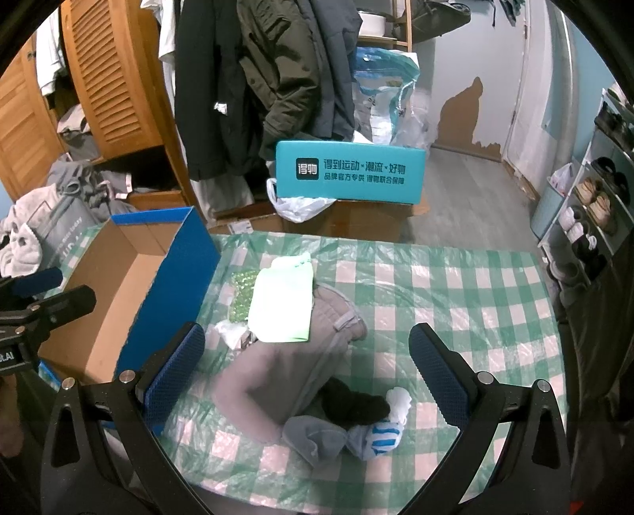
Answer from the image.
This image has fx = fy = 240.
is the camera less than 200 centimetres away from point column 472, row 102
Yes.

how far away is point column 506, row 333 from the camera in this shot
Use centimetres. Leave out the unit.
27.3

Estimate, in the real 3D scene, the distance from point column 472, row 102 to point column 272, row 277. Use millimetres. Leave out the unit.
1677

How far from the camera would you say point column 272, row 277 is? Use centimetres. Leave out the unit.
30.4

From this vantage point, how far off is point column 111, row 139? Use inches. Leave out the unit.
25.3

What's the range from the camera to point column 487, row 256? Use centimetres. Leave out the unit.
34.4

